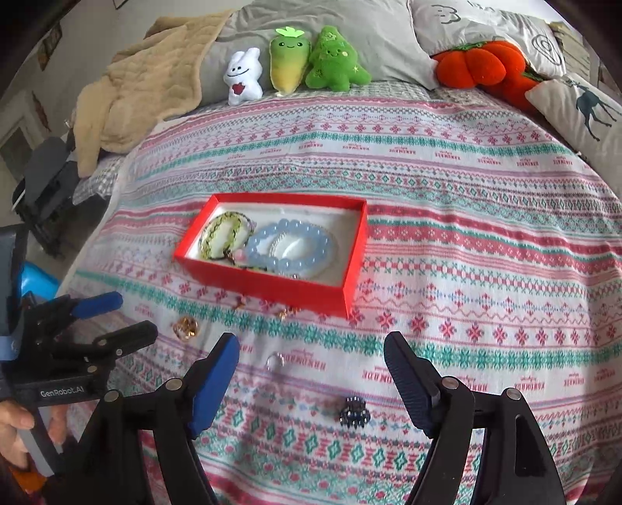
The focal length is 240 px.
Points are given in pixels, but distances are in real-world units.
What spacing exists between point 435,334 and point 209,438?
213 mm

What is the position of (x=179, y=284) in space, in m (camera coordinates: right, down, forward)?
(-0.162, 0.014, 0.260)

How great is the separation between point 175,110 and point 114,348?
743 millimetres

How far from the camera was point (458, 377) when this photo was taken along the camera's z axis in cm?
15.6

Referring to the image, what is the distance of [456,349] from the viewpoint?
0.554ft

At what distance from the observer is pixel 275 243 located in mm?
221

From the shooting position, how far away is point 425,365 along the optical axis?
0.267ft

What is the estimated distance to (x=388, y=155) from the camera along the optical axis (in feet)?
1.01

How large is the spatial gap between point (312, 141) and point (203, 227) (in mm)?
217

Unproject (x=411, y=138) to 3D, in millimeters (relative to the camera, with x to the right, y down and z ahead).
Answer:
(154, -209, 304)

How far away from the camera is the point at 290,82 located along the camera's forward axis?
0.48 meters

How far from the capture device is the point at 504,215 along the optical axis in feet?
0.73

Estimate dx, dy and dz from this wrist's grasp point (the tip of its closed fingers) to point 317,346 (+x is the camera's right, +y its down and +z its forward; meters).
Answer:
(0.003, 0.025, 0.066)

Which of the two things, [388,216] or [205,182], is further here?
[205,182]

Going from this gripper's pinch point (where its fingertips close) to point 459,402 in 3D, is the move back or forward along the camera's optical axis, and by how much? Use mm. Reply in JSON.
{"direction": "back", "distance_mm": 70}

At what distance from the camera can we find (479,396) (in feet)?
0.20

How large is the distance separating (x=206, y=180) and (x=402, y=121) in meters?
0.34

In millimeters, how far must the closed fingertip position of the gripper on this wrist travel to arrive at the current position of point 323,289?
48

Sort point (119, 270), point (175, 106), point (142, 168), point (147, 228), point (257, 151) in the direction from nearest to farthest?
point (119, 270), point (147, 228), point (257, 151), point (142, 168), point (175, 106)

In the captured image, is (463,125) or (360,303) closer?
(360,303)

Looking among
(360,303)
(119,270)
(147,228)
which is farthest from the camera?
(147,228)

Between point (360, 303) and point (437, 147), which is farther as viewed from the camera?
point (437, 147)

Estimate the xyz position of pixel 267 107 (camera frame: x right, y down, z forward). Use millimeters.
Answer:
(-91, -340, 401)

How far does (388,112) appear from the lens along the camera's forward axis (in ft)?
1.08

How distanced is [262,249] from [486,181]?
312mm

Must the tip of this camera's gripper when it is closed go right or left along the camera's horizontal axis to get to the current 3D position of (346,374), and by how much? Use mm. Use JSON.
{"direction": "right", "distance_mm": 27}

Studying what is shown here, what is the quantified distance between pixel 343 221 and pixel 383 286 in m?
0.07
